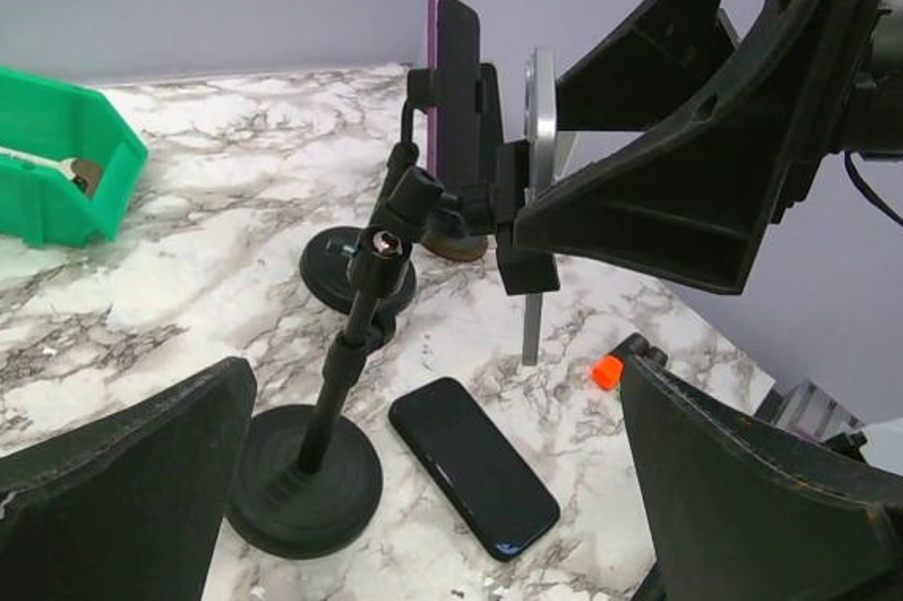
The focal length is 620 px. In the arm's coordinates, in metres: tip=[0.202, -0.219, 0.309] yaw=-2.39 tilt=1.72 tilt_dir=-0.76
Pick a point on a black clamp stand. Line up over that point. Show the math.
Black clamp stand: pixel (307, 491)
Spot straight below the gripper: below the picture
Offset right in the picture ≈ 0.004 m
Offset up in the picture ≈ 0.124 m
Picture right, in the arm's axes = (cos(yaw), sin(yaw)) = (cos(-2.39), sin(-2.39)) = (-0.731, -0.683)
Picture up, in the arm's axes = (-sin(yaw), cos(yaw)) = (0.683, -0.731)
Move = offset right × picture right + offset up × picture up = 0.004 × (-0.731, -0.683) + 0.124 × (0.683, -0.731) = (0.082, -0.093) m
New position = tip + move = (0.202, -0.219) + (0.082, -0.093) = (0.284, -0.312) m
Distance to move = √(0.082² + (-0.093)²) = 0.124 m
Lined up before moving (within 0.02 m)? 0.124 ≥ 0.02, so no
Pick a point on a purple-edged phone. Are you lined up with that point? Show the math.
Purple-edged phone: pixel (453, 24)
Spot straight below the gripper: below the picture
Offset right in the picture ≈ 0.011 m
Offset up in the picture ≈ 0.361 m
Picture right, in the arm's axes = (cos(yaw), sin(yaw)) = (cos(-2.39), sin(-2.39)) = (-0.731, -0.683)
Picture up, in the arm's axes = (-sin(yaw), cos(yaw)) = (0.683, -0.731)
Move = offset right × picture right + offset up × picture up = 0.011 × (-0.731, -0.683) + 0.361 × (0.683, -0.731) = (0.239, -0.271) m
New position = tip + move = (0.202, -0.219) + (0.239, -0.271) = (0.441, -0.490) m
Distance to move = √(0.239² + (-0.271)²) = 0.361 m
Lined up (within 0.02 m)? 0.361 ≥ 0.02, so no
